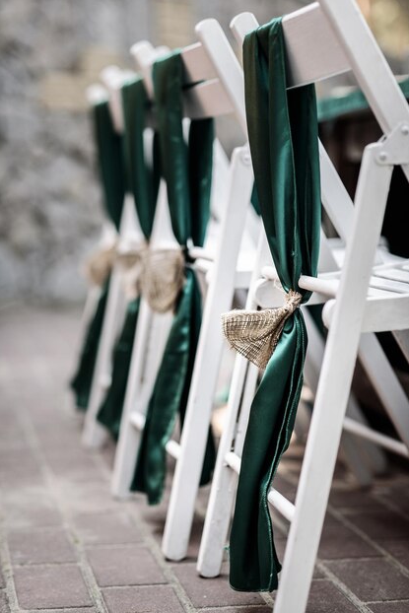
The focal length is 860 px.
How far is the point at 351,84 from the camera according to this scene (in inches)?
249

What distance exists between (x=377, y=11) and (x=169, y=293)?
3069 millimetres

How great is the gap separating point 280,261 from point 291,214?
10 cm

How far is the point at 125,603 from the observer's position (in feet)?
5.95

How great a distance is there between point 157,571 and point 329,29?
4.12ft

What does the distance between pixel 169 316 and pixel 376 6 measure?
2936mm

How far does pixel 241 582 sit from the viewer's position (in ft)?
5.65

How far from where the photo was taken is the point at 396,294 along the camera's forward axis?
5.46 feet

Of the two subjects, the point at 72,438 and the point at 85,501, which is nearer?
the point at 85,501

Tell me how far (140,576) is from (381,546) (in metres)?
0.63

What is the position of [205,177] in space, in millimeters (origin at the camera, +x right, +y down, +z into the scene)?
(3, -344, 2299)

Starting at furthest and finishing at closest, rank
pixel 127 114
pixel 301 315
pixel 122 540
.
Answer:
pixel 127 114, pixel 122 540, pixel 301 315

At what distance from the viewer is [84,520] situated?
2.35 meters

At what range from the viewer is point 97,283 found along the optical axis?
3.45 meters

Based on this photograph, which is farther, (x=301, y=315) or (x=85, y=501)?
(x=85, y=501)

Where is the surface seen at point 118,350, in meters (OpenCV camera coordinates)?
(-0.28, 0.14, 2.81)

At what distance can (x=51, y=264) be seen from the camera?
6.78m

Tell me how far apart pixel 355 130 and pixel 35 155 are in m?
4.20

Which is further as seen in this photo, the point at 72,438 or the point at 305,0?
the point at 305,0

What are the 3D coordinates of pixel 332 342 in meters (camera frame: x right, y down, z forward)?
(0.23, 0.07, 1.55)

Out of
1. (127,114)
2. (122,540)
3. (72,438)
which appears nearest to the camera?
(122,540)

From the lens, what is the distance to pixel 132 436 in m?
2.56

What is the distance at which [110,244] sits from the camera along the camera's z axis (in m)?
3.37
